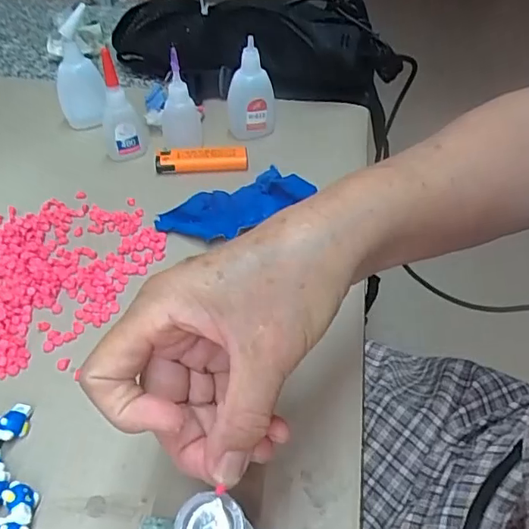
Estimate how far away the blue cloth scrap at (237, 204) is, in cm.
40.2
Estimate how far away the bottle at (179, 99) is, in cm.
45.3
